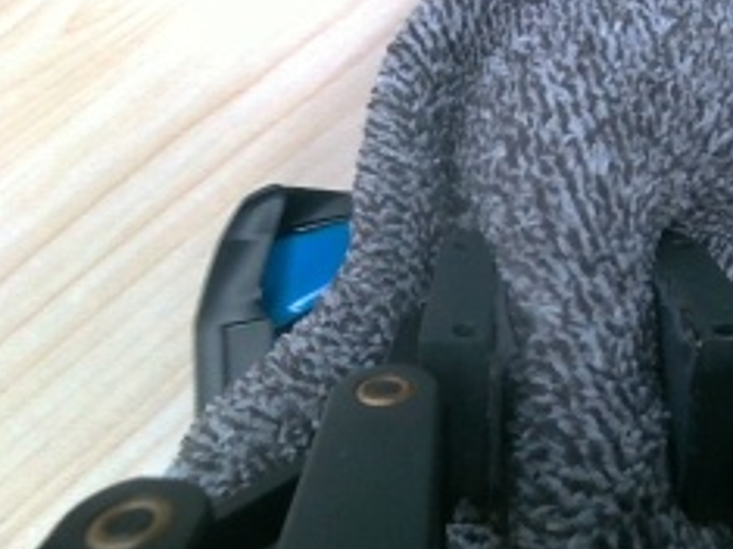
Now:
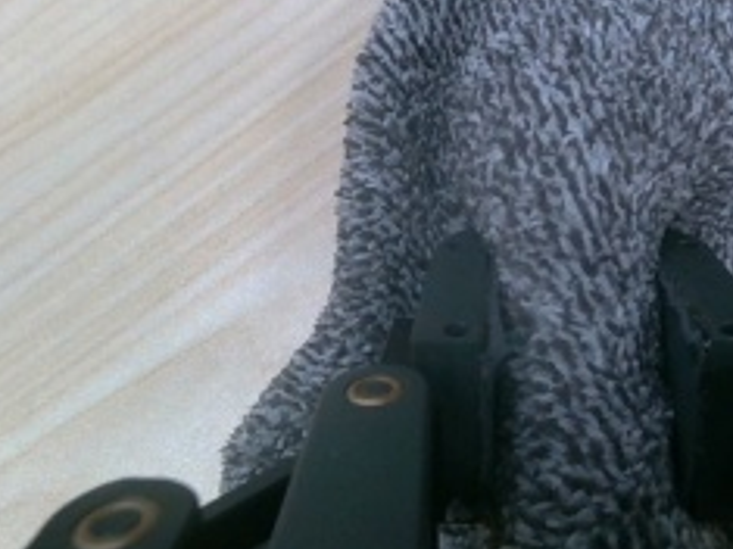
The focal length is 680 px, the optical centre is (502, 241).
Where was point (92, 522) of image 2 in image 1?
on the gripper
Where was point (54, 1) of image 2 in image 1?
out of view
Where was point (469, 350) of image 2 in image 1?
on the gripper
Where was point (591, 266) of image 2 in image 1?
moved
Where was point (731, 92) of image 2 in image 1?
moved
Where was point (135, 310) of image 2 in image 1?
out of view
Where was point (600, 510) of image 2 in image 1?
moved
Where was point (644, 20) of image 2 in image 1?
moved
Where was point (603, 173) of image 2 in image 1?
moved
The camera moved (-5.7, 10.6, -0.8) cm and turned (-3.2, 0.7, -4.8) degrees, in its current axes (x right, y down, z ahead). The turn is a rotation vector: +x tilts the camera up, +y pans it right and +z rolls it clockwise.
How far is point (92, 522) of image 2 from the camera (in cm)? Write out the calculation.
In image 1: it moves with the camera, so can't triangulate
Depth by eye ≈ 5.4 cm
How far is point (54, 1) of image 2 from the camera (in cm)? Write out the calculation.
In image 1: out of view, so can't triangulate
Depth by eye ≈ 15.5 cm
